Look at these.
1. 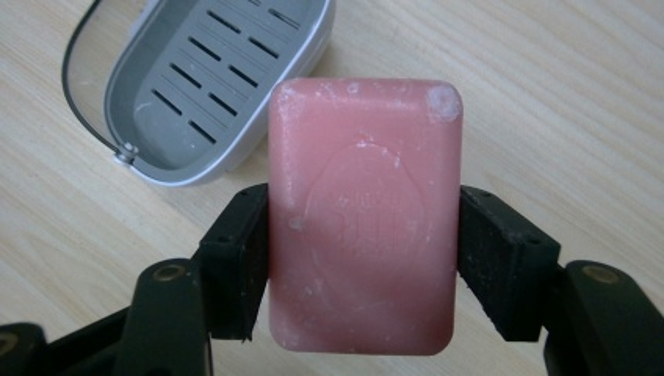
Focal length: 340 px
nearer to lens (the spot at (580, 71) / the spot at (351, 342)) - The spot at (351, 342)
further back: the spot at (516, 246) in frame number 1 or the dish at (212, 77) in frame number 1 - The dish at (212, 77) in frame number 1
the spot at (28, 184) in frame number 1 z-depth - 21 centimetres
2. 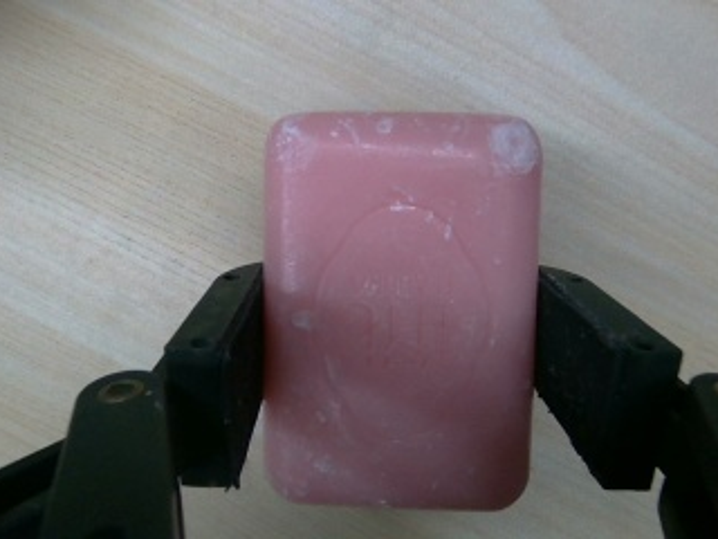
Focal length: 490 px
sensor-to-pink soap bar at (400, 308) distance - 8 centimetres
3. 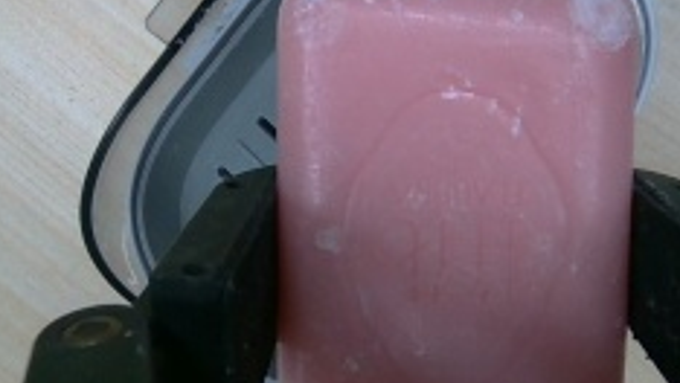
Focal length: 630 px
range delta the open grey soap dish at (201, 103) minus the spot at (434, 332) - 7 centimetres
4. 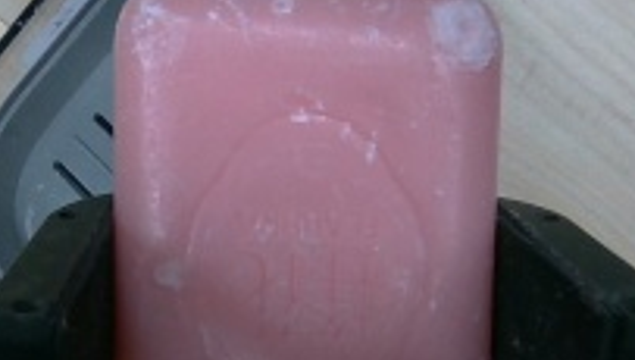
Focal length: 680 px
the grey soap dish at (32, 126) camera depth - 17 centimetres
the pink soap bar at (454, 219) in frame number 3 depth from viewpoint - 8 centimetres
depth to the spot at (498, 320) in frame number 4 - 9 centimetres
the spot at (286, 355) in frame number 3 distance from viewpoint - 9 centimetres
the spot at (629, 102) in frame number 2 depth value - 13 centimetres
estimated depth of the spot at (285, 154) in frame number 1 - 8 centimetres
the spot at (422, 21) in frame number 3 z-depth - 8 centimetres
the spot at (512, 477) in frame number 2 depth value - 9 centimetres
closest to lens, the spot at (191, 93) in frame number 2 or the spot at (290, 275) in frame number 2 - The spot at (290, 275) in frame number 2
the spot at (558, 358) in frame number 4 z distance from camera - 8 centimetres
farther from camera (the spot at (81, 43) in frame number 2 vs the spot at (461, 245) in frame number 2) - The spot at (81, 43) in frame number 2
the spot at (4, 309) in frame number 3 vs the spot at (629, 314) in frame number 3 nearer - The spot at (629, 314) in frame number 3
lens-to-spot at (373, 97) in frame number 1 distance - 8 centimetres
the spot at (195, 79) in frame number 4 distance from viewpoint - 8 centimetres
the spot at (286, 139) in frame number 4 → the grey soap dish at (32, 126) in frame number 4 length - 11 centimetres
